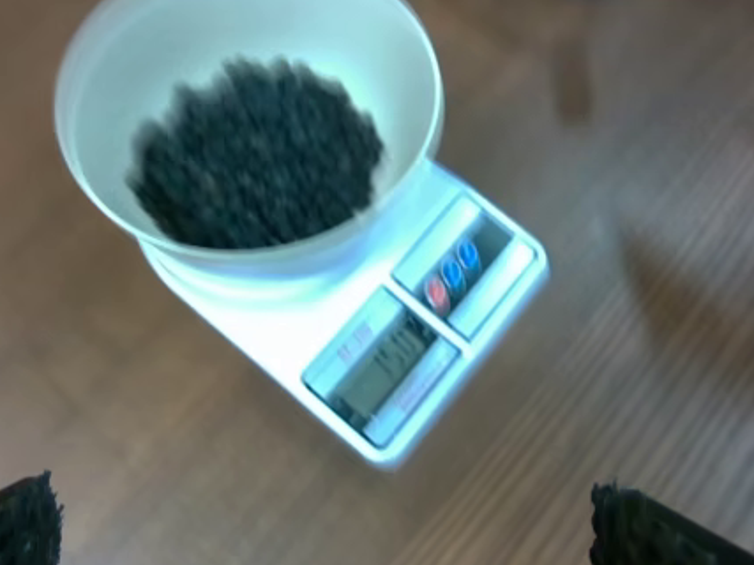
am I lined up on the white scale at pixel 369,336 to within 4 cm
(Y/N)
N
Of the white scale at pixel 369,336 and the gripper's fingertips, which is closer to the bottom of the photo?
the gripper's fingertips
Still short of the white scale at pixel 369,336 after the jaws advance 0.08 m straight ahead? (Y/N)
Y
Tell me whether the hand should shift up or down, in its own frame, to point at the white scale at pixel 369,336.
down
